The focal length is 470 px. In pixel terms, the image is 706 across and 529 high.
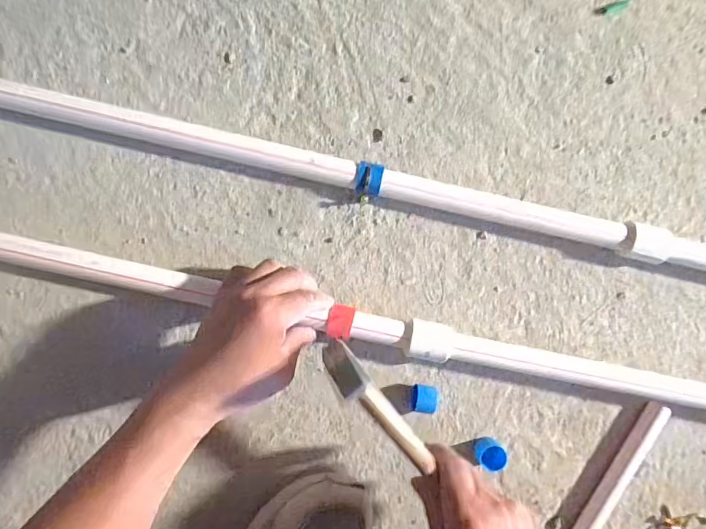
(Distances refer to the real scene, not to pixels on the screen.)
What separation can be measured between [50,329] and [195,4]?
0.338 m

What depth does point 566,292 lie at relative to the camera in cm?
48.3

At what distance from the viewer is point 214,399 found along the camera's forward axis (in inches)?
13.88

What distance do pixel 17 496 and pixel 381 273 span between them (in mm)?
402

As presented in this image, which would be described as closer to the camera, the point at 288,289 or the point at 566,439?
the point at 288,289

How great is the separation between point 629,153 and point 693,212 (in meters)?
0.095

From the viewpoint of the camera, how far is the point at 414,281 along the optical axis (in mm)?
470

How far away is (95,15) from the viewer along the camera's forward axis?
439 millimetres

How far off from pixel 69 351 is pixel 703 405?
0.640 m

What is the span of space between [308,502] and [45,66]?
475 millimetres

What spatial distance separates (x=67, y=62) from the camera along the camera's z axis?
439 millimetres

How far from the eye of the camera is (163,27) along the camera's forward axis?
0.443 metres

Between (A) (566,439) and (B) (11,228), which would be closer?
(B) (11,228)

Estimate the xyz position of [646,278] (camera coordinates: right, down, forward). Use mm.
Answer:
(307, 14, 487)

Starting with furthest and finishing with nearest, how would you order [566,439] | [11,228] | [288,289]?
[566,439] → [11,228] → [288,289]

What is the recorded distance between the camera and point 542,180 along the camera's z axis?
474 millimetres

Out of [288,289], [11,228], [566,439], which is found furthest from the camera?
[566,439]

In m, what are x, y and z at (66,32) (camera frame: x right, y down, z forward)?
(-0.269, -0.218, 0.438)

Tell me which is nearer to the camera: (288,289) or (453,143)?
(288,289)

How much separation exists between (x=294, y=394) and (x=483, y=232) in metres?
0.250

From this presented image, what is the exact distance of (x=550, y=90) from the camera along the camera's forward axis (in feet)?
1.552

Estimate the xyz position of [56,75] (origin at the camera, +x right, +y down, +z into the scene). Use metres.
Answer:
(-0.279, -0.178, 0.439)

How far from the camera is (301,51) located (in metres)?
0.453
